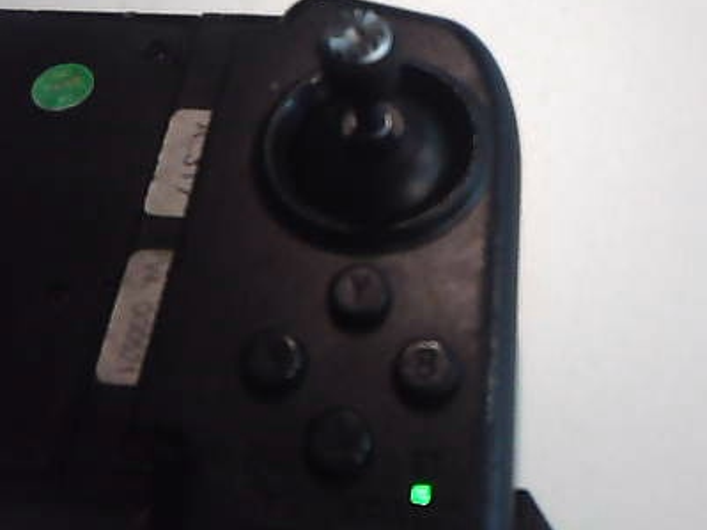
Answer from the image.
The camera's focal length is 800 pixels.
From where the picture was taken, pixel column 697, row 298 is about 142 millimeters away.
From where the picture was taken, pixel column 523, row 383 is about 140 millimeters away.
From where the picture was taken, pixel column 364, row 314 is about 94 millimeters away.
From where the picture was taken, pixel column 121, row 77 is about 129 millimeters away.
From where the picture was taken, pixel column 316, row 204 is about 98 millimeters away.
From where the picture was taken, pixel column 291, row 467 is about 90 millimeters away.
